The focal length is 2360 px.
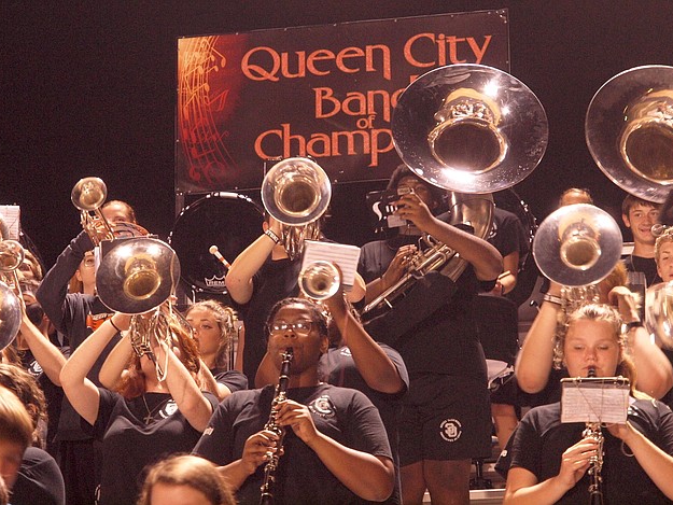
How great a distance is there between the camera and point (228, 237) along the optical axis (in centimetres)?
1114

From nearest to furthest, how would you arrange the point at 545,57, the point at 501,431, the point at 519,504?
the point at 519,504 < the point at 501,431 < the point at 545,57

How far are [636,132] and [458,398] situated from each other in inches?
53.7

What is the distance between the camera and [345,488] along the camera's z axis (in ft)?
24.7

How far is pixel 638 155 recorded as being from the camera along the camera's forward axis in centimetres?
951

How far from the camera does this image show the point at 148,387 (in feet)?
28.3

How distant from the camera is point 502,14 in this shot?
13.3 metres

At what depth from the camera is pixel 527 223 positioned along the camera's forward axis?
1084cm

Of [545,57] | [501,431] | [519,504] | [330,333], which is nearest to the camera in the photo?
[519,504]

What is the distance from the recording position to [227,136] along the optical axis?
45.4ft

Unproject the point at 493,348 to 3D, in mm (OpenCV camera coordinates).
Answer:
(682, 416, 10258)

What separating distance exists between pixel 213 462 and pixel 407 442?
159 centimetres

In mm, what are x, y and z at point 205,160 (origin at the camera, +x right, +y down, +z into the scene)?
(-773, -539, 13891)

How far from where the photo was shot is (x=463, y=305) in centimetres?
940

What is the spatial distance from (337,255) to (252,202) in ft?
11.2

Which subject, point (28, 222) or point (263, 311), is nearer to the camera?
point (263, 311)

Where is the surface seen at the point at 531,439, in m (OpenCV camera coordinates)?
(0.62, 0.59, 7.51)

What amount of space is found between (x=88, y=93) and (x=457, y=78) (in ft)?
18.0

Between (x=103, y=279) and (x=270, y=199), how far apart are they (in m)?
0.79

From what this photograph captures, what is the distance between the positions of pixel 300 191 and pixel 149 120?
229 inches

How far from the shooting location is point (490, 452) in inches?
352

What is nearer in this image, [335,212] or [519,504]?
[519,504]

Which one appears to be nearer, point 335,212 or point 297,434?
point 297,434
